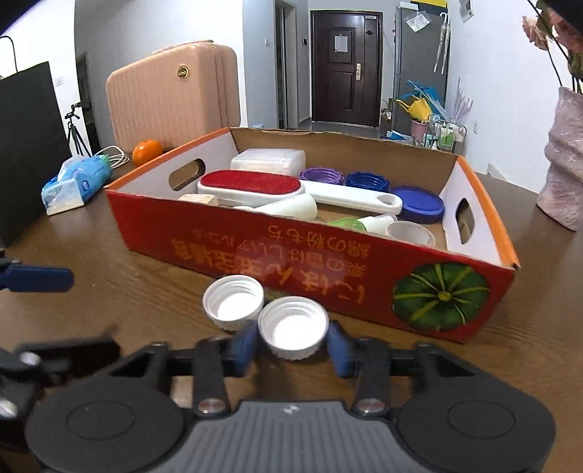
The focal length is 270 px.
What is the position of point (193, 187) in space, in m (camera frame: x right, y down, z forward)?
(-0.122, -0.092, 0.308)

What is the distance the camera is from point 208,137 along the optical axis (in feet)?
1.063

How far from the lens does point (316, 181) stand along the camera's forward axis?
0.308 meters

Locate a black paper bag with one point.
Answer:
[26, 145]

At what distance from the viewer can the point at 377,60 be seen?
3261mm

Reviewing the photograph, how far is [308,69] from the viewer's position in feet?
12.069

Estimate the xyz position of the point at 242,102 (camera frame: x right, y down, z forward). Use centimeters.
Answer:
(-52.3, -166.1, 241.6)

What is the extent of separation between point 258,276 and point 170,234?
7.8cm

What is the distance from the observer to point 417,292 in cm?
14.3

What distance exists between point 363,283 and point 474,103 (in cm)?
192.0

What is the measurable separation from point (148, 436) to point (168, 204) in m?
0.162

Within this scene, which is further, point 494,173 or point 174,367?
point 494,173

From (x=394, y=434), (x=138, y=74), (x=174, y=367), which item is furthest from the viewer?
(x=138, y=74)

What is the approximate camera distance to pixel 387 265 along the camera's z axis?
0.457ft

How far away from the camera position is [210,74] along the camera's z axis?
1.304 feet

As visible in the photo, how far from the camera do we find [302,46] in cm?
324.0

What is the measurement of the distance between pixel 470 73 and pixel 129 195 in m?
2.192

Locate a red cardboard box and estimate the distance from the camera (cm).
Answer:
(254, 250), 17.0 cm

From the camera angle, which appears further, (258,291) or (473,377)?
(258,291)
